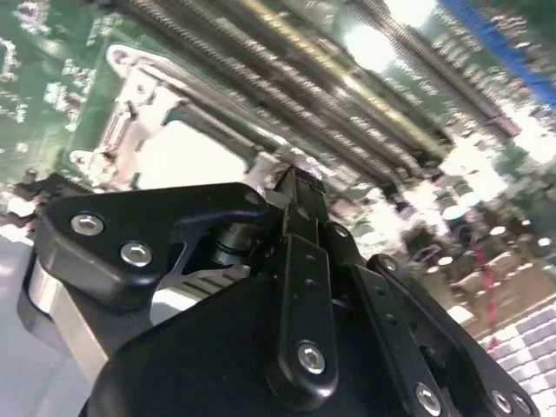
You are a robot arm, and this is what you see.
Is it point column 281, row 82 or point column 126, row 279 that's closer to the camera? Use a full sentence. Between point column 281, row 82 and point column 126, row 279, the one that comes first in depth is point column 126, row 279.
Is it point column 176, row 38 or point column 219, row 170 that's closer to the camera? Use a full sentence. Between point column 176, row 38 and point column 219, row 170, the one that comes first in depth is point column 176, row 38.
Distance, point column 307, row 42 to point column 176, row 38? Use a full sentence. The distance separating point column 307, row 42 and point column 176, row 38 is roughly 5.0 centimeters.
